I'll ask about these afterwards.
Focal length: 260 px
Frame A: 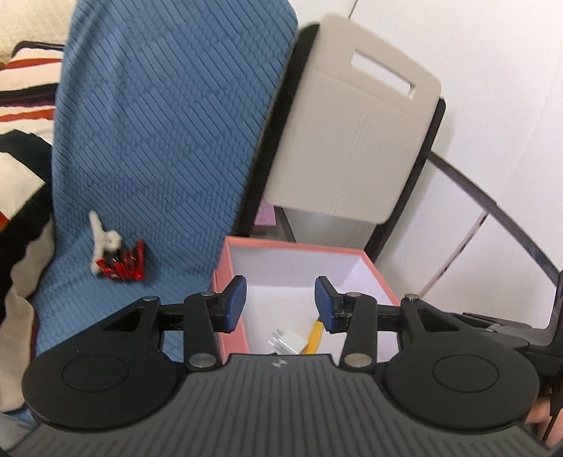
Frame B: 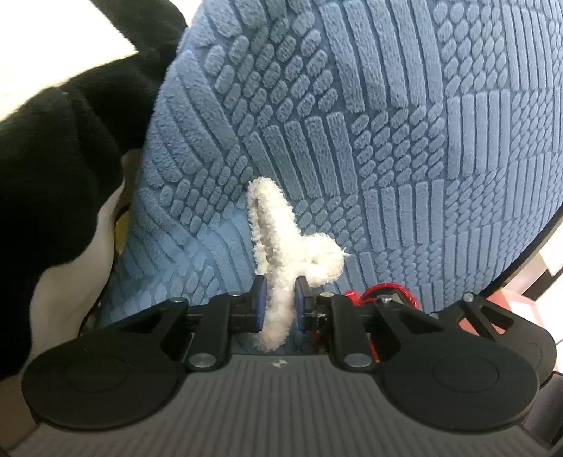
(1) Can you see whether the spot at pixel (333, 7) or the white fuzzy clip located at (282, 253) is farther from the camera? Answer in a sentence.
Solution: My answer is the white fuzzy clip located at (282, 253).
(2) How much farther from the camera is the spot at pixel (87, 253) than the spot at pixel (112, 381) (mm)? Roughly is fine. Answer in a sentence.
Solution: The gap is 65 mm.
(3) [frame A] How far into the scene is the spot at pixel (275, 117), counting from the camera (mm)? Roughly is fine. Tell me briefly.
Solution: 369 mm from the camera.
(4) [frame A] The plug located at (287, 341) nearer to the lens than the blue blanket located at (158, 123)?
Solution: no
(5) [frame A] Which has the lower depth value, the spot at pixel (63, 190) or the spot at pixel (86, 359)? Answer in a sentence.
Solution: I'd say the spot at pixel (86, 359).
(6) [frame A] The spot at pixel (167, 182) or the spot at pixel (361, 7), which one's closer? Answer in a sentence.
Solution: The nearer one is the spot at pixel (167, 182).
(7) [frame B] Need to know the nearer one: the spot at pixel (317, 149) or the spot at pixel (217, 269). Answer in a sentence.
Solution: The nearer one is the spot at pixel (317, 149).
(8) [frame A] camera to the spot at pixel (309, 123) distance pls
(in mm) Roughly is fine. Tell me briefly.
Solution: About 391 mm from the camera.
